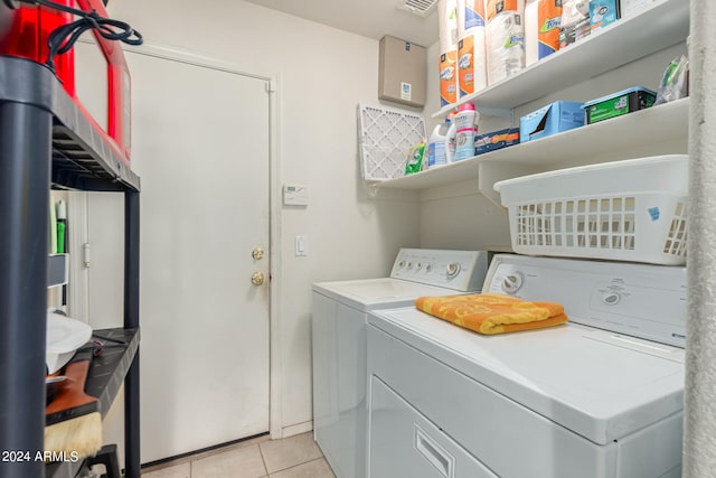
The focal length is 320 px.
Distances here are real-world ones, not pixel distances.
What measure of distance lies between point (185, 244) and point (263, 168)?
2.00ft

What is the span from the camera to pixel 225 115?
1836 mm

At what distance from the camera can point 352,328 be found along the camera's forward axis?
1.39 metres

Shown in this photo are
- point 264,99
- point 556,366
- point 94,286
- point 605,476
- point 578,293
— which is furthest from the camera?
point 264,99

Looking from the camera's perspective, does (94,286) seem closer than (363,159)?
Yes

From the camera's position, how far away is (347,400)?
147 cm

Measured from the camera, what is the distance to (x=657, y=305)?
83cm

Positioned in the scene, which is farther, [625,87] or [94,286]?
[94,286]

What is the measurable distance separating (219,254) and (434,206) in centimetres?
142

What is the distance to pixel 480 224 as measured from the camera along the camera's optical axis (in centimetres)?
186

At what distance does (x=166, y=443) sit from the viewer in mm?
1707

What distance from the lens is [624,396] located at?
0.56 metres

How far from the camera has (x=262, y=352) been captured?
192 cm

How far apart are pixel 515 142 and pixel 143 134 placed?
1.78 metres

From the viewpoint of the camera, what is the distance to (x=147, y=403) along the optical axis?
167cm

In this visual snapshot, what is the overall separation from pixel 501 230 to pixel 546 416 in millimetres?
1279

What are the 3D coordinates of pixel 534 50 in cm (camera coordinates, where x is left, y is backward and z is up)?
(-69, -126, 73)

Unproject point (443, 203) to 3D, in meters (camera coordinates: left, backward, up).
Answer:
(-0.57, -2.16, 0.24)

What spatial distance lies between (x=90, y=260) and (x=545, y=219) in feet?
6.57

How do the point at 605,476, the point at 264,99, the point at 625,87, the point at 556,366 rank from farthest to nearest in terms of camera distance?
1. the point at 264,99
2. the point at 625,87
3. the point at 556,366
4. the point at 605,476

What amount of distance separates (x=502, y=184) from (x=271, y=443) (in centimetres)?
188

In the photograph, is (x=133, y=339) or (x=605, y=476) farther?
(x=133, y=339)

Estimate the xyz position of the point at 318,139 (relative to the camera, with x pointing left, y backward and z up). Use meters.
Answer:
(0.25, -2.05, 0.63)
